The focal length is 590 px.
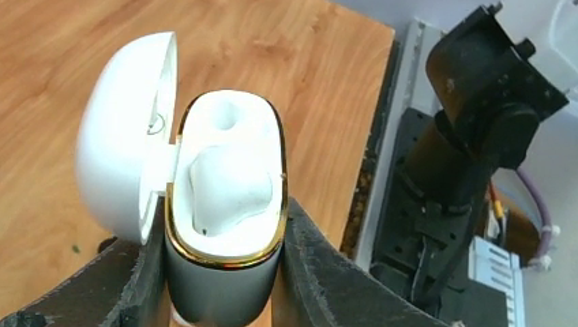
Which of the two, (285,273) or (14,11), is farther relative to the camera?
(14,11)

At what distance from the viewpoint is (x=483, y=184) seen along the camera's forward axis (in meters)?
0.47

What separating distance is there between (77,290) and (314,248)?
0.137ft

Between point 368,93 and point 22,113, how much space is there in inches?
12.81

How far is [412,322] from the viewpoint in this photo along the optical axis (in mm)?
76

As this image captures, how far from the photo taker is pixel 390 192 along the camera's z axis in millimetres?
477

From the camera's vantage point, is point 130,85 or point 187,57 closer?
point 130,85

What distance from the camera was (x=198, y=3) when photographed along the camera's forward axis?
1.935ft

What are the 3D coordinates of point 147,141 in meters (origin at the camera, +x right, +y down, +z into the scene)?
(-0.025, -0.004, 0.101)

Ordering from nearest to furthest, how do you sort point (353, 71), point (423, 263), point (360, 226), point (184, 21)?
point (423, 263) → point (360, 226) → point (184, 21) → point (353, 71)

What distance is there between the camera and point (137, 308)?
0.08 m

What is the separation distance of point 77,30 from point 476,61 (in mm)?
323

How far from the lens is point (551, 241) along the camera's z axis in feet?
1.67

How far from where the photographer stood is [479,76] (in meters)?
0.40

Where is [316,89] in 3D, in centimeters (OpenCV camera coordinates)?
(2.5, -7.0, 55.9)

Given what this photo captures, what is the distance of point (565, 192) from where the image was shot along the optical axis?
0.59 metres

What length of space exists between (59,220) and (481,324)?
29.0 centimetres

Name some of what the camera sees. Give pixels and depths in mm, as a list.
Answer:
- open case [221,285]: 92 mm
